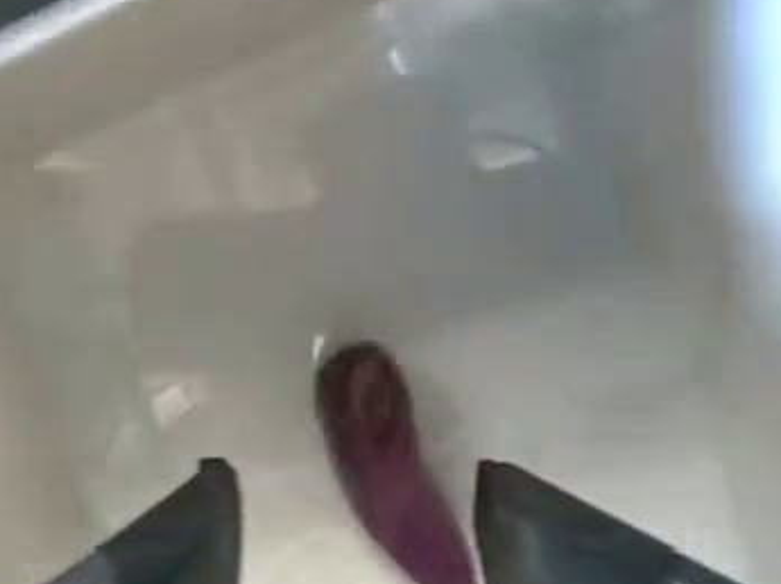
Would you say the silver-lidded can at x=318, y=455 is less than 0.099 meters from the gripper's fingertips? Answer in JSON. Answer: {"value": null}
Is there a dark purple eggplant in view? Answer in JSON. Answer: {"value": true}
